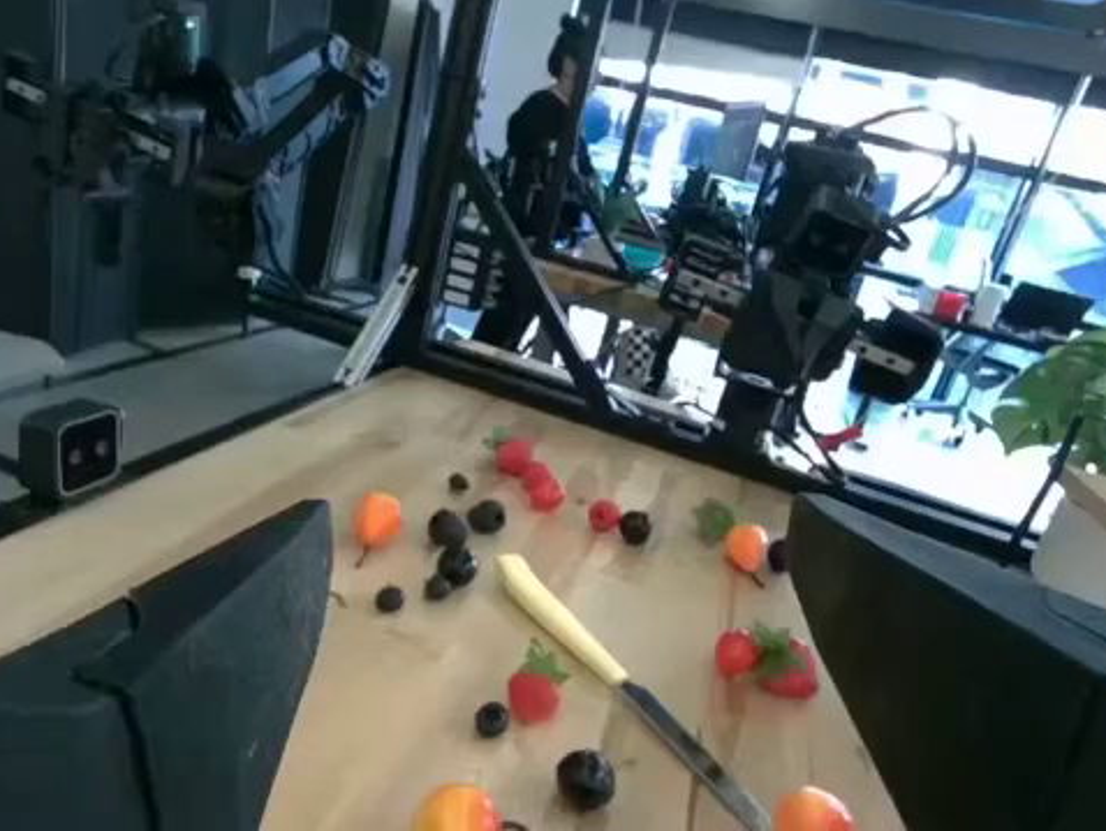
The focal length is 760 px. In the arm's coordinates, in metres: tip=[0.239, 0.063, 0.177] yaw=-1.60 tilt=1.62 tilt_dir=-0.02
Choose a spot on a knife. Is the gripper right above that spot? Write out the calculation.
Knife: at (524, 586)
Spot straight below the gripper: below the image
Gap right in the image ≈ 0.036 m
Gap up in the image ≈ 0.291 m
Image right, in the arm's axes = (cos(yaw), sin(yaw)) = (cos(-1.60), sin(-1.60)) = (-0.029, -1.000)
Image up, in the arm's axes = (-sin(yaw), cos(yaw)) = (1.000, -0.029)
Move = gap right * image right + gap up * image up = 0.036 * (-0.029, -1.000) + 0.291 * (1.000, -0.029) = (0.290, -0.044) m
Target = tip + move = (0.239, 0.063) + (0.290, -0.044) = (0.529, 0.019) m
Length of the move = sqrt(0.290^2 + (-0.044)^2) = 0.293 m
Lined up (within 0.02 m)? 0.293 >= 0.02, so no
